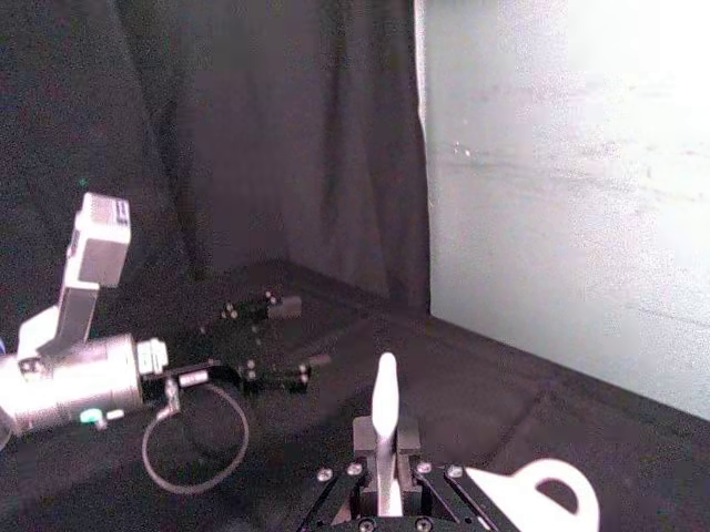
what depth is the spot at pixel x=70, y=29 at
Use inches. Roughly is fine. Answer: ~24 in
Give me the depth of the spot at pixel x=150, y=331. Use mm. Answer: ~673 mm
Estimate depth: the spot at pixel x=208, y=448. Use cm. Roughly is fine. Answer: ~43 cm
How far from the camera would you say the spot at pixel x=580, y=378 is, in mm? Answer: ~475 mm
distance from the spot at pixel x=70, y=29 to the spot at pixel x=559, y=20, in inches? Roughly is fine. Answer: ~28 in
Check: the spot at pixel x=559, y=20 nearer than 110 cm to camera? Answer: yes
